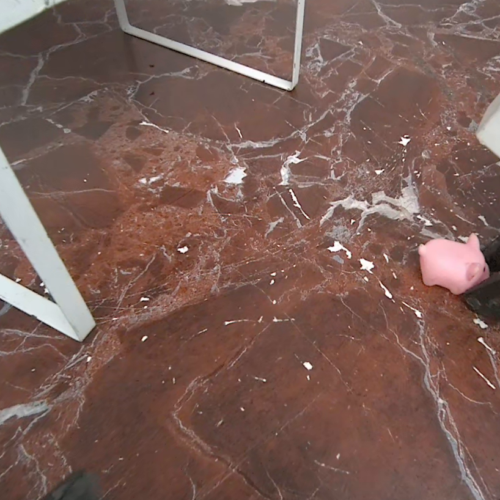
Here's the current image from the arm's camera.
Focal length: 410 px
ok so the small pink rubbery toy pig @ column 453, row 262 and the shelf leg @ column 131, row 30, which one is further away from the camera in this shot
shelf leg

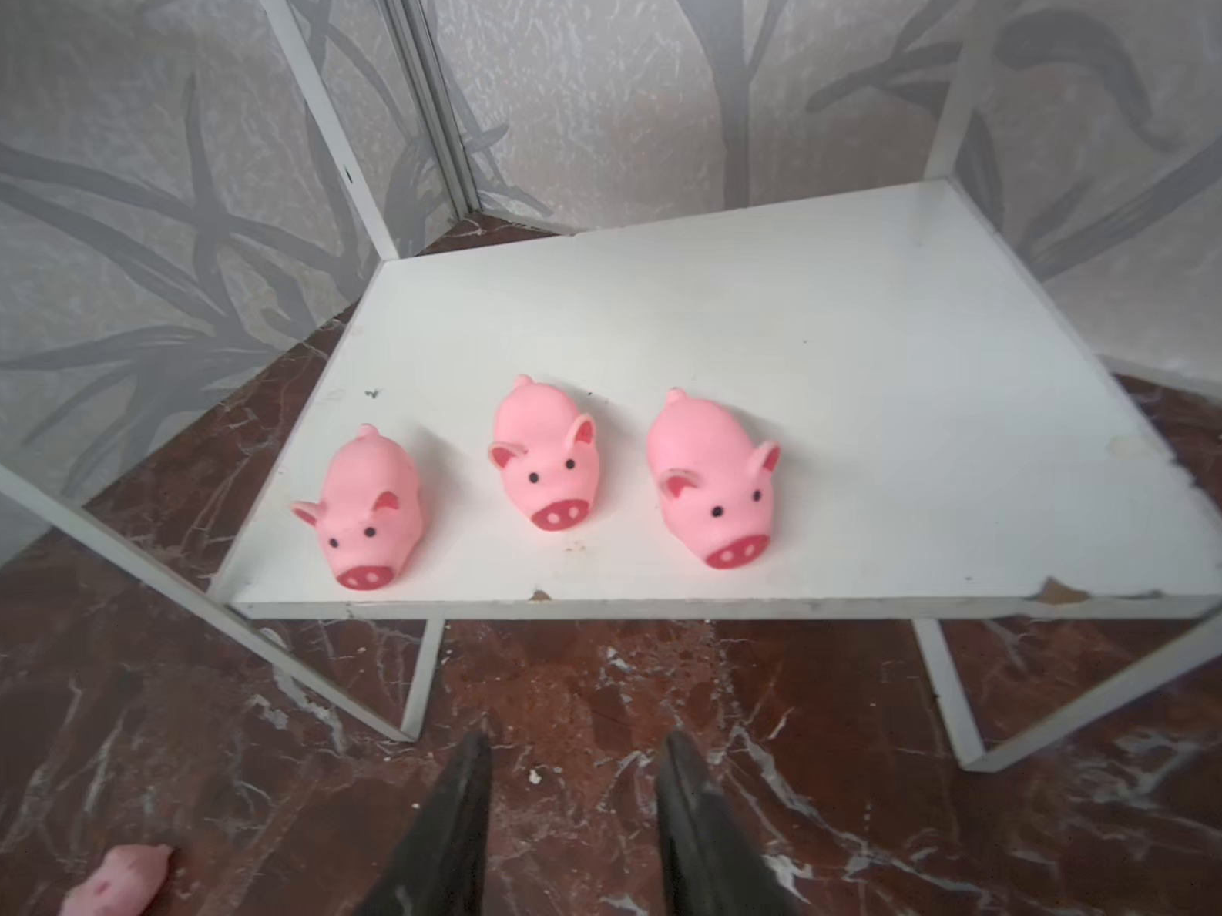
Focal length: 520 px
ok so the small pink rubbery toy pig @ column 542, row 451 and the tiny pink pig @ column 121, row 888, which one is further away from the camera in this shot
tiny pink pig

